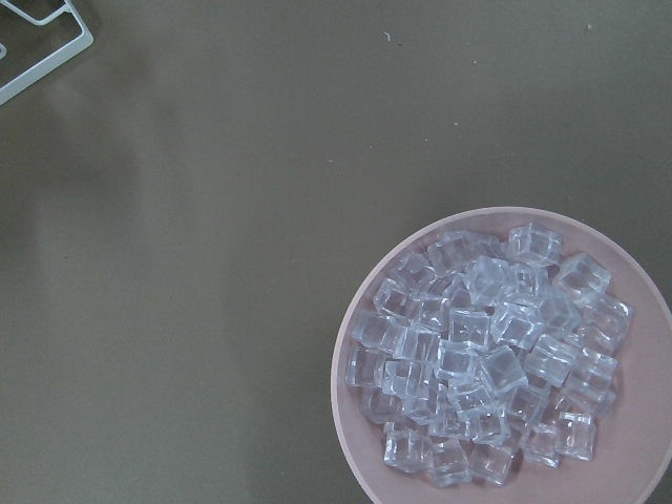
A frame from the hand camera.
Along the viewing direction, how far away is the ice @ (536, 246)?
Approx. 292 millimeters.

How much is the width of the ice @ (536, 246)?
Approx. 30 millimeters.

